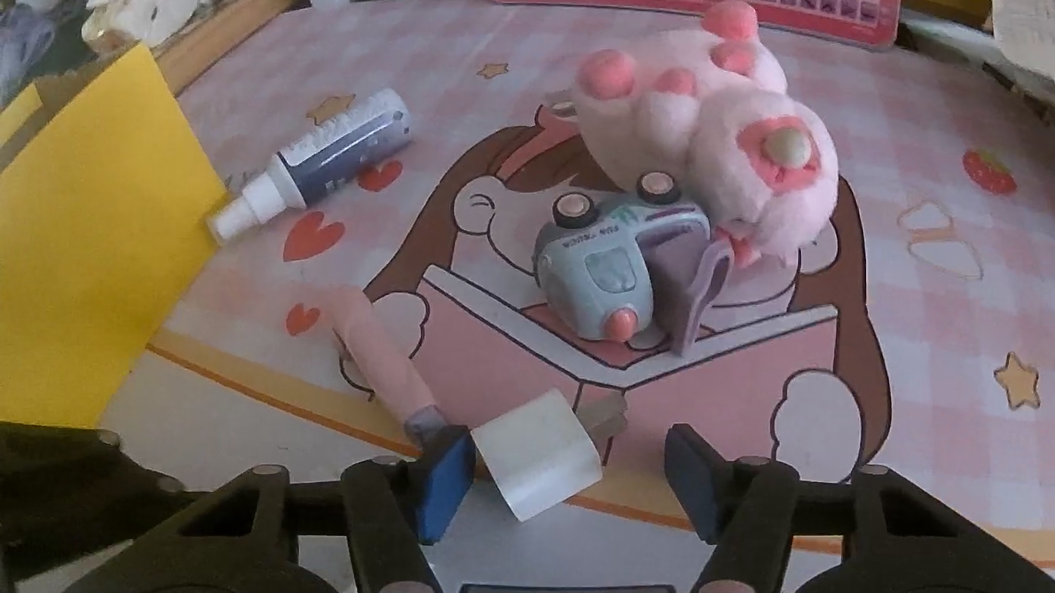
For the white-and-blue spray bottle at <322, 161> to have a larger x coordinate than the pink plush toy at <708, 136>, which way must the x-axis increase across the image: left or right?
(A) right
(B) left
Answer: (B)
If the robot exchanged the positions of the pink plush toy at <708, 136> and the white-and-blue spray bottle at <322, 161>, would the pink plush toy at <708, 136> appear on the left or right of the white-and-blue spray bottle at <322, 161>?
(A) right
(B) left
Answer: (B)
